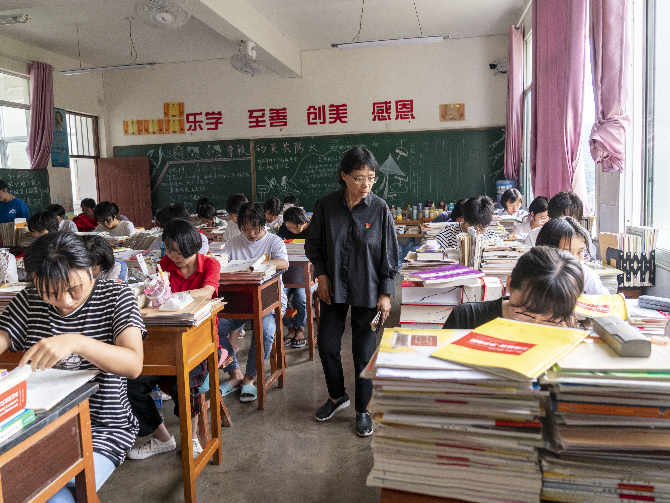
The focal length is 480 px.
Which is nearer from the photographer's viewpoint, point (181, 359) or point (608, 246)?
point (181, 359)

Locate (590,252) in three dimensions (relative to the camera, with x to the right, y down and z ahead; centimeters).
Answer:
(131, 0, 243)

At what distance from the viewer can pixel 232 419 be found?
2.56 meters

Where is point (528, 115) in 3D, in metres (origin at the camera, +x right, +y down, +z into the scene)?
(2.64, -1.85, 6.46)

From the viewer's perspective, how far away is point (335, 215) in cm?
226

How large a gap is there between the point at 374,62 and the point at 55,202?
211 inches

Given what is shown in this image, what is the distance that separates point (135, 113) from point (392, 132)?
4463mm

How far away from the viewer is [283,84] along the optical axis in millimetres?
7743

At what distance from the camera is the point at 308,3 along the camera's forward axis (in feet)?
18.8

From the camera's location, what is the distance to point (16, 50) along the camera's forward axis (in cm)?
674

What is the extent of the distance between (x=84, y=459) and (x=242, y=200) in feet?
12.2

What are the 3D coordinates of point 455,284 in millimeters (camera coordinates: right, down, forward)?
(543, 150, 2139)

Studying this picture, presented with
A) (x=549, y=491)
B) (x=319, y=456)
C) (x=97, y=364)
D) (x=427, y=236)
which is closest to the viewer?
(x=549, y=491)

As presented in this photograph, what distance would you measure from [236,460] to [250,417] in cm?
41

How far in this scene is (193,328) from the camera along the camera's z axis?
181 cm

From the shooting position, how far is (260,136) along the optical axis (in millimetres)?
7899

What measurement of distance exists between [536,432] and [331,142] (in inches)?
285

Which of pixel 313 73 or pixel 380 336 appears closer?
pixel 380 336

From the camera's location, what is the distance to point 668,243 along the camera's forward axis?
2.64 meters

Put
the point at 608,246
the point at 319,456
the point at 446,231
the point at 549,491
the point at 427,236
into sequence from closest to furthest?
the point at 549,491 < the point at 319,456 < the point at 608,246 < the point at 446,231 < the point at 427,236

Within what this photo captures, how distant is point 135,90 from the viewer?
828cm

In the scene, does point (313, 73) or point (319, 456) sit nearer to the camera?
point (319, 456)

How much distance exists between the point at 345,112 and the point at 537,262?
6.77 meters
